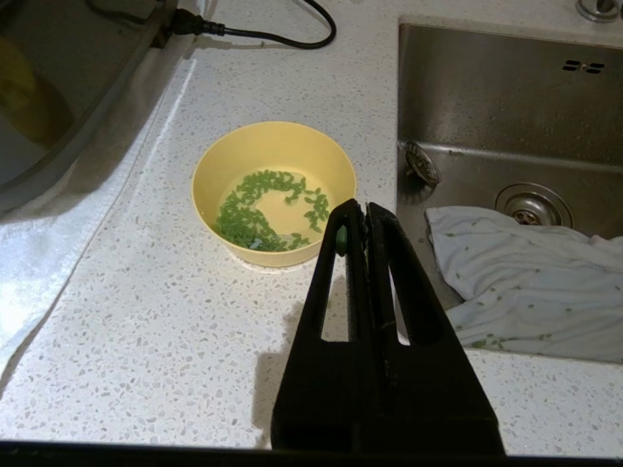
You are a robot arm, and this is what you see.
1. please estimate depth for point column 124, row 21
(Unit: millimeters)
288
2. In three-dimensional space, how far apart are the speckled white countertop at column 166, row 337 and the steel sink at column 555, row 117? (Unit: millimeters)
540
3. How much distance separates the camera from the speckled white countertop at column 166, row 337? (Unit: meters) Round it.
0.28
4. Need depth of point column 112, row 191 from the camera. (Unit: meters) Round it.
0.34
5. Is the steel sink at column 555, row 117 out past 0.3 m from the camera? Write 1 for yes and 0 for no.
1
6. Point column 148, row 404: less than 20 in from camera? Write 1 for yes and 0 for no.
1
